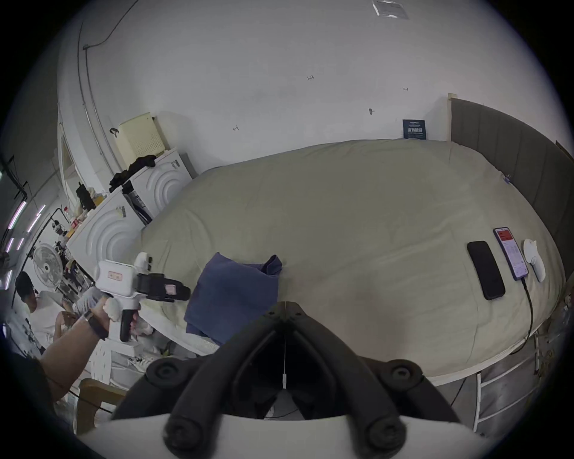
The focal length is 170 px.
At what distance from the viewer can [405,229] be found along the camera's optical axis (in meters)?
0.346

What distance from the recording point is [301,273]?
34.7 cm

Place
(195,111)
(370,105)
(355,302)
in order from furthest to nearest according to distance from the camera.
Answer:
(195,111) > (370,105) > (355,302)

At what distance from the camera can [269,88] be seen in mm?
878

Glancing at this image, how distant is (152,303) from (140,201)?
3.148 feet

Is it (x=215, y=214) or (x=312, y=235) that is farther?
(x=215, y=214)

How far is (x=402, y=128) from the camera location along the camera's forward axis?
2.723ft

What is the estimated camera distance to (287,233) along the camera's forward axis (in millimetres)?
447

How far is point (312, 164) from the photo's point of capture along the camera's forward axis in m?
0.766

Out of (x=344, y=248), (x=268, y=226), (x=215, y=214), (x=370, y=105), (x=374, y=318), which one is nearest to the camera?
(x=374, y=318)

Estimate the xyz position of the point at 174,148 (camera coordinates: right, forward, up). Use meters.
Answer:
(-0.998, 1.184, 0.719)

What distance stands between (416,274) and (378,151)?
684 mm

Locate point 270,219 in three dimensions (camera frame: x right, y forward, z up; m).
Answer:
(-0.051, 0.514, 0.033)

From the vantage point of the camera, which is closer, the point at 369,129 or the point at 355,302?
the point at 355,302

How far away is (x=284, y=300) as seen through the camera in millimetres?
311

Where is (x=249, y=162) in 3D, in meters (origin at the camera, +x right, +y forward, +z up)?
(-0.262, 1.104, 0.469)

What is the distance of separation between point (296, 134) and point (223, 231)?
90.1 centimetres

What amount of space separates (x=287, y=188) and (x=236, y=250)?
31.8 centimetres

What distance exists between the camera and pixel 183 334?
1.022 ft

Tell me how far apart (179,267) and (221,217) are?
0.238 meters

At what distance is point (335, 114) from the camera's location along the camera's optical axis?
913mm

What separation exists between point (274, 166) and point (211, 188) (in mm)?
390

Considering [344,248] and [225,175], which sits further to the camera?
[225,175]
